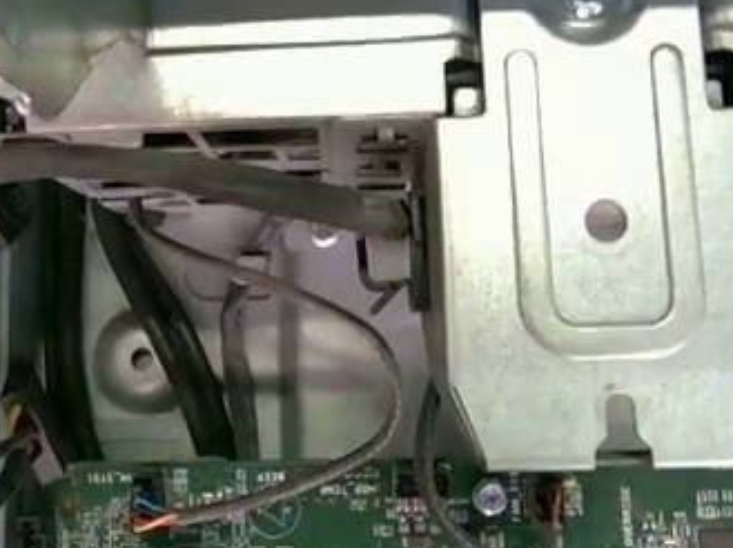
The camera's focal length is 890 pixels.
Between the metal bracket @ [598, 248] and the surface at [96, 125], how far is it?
About 0.063 metres apart.

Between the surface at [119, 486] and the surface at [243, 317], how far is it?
About 0.049 metres apart.

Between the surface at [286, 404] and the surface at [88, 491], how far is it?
About 0.050 metres apart.

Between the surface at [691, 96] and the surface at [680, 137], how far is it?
About 0.005 metres apart.

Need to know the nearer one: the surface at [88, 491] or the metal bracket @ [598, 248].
The metal bracket @ [598, 248] is nearer.

